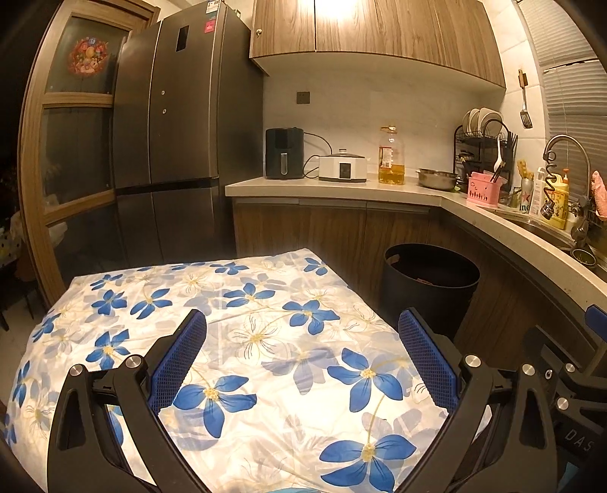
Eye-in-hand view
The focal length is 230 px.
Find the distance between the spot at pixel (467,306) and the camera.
It's roughly 38.0 centimeters from the lens.

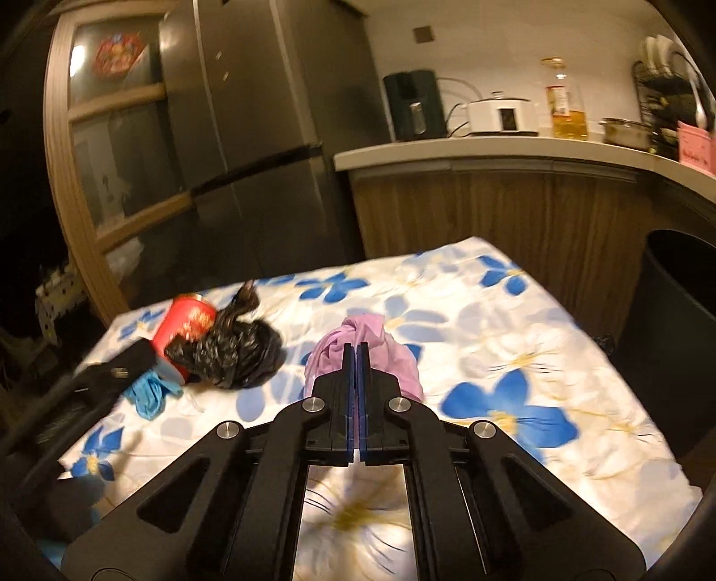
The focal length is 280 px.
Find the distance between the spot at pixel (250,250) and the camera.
It's roughly 98.8 centimeters from the lens.

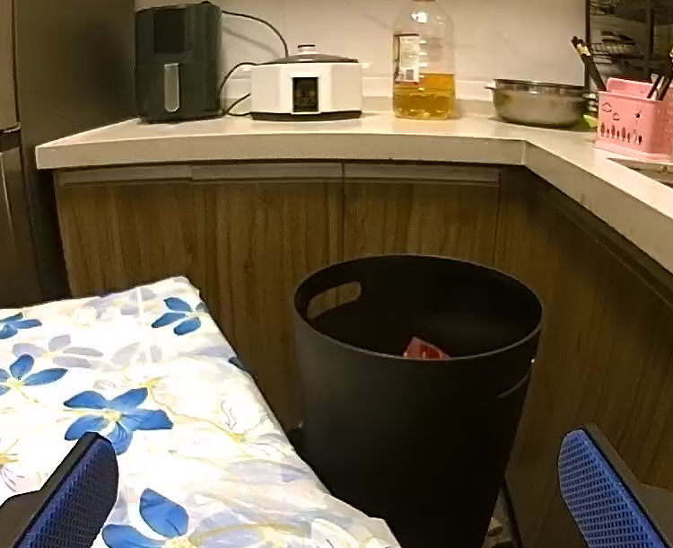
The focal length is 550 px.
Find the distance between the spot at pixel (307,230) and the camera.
It's roughly 103.9 centimeters from the lens.

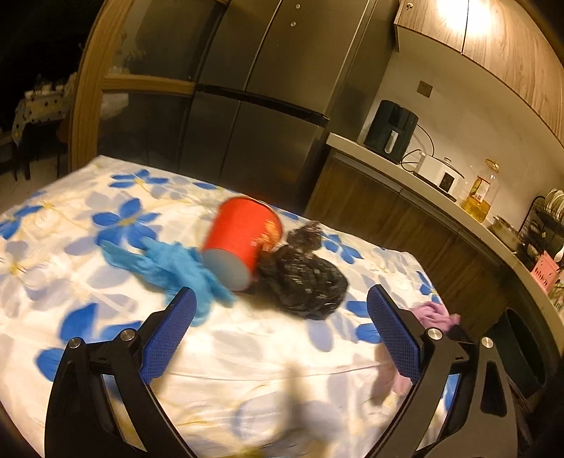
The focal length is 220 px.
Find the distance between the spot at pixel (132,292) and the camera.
It's roughly 14.6 centimeters from the lens.

